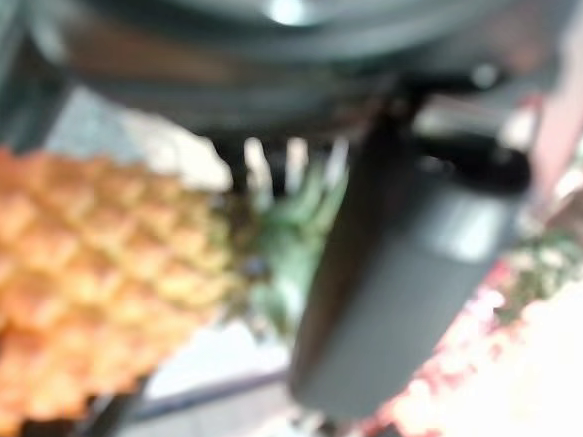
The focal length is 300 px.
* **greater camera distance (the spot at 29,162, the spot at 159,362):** the spot at 159,362
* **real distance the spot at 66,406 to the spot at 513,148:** 210 millimeters
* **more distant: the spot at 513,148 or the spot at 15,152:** the spot at 15,152
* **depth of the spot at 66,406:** 124 millimeters
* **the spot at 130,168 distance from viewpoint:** 145 millimeters
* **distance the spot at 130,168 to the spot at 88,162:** 16 millimeters
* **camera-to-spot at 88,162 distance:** 134 millimeters
